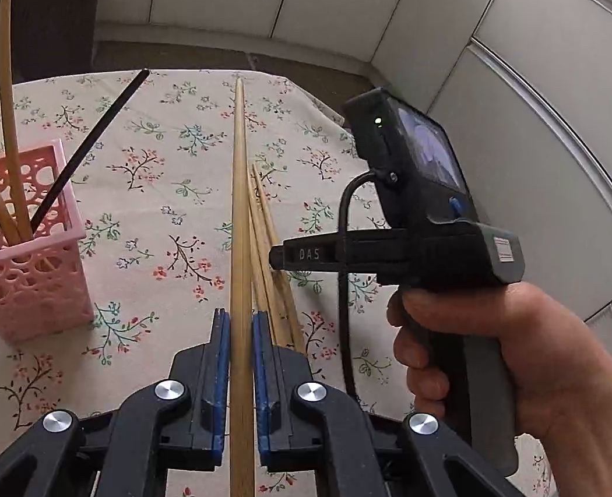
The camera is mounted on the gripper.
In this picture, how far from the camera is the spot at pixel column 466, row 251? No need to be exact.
143 millimetres
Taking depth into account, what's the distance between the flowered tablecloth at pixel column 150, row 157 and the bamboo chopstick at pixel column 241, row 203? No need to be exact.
210 millimetres
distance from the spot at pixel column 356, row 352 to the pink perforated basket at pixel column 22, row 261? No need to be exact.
237 millimetres
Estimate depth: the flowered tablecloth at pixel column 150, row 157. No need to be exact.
315 millimetres
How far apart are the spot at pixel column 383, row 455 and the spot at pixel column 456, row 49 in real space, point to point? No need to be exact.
1079 millimetres
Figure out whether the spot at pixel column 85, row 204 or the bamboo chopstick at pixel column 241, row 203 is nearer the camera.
the bamboo chopstick at pixel column 241, row 203
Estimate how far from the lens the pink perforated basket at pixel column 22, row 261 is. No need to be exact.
130 millimetres
